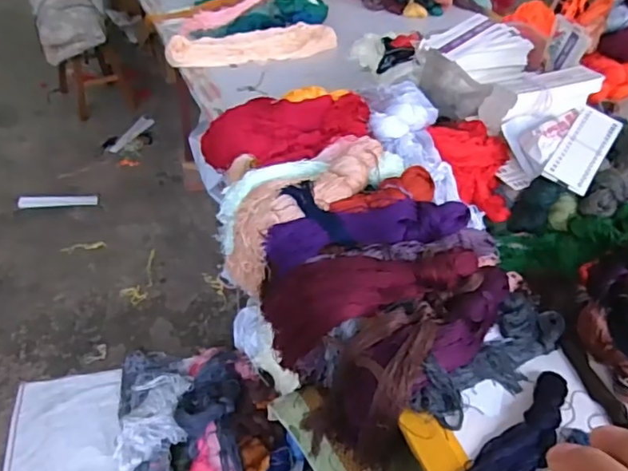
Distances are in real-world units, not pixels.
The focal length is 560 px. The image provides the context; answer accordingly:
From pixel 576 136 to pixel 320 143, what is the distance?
534mm

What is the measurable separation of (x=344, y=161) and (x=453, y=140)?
287mm

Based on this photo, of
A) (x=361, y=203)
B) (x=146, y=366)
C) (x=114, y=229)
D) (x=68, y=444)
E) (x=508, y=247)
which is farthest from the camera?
(x=114, y=229)

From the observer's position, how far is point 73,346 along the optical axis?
1.663 metres

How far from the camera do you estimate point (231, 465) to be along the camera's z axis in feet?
4.398

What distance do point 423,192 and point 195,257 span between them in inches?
43.56

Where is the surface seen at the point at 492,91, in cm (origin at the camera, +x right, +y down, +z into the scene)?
(39.6, -32.0, 124.3)

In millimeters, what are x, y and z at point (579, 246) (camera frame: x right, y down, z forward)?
(498, 20, 1048)

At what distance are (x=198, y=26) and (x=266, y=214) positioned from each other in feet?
3.459

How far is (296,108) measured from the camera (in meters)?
1.269

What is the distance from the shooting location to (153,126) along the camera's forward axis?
2.596 m

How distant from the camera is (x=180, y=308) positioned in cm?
177.3

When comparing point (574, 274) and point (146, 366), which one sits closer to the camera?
point (574, 274)

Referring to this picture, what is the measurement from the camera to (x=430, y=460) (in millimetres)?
768

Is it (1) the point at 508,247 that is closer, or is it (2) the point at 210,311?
(1) the point at 508,247

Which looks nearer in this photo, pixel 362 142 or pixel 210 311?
pixel 362 142

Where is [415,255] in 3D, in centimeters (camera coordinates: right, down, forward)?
(17.6, 3.4, 97.7)

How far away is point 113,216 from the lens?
81.78 inches

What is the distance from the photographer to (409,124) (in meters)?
1.182

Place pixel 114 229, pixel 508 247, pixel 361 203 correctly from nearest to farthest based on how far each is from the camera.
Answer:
pixel 361 203 < pixel 508 247 < pixel 114 229

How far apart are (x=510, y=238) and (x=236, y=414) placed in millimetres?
776

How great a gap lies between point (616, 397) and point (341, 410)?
0.422 m

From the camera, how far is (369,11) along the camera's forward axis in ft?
6.995
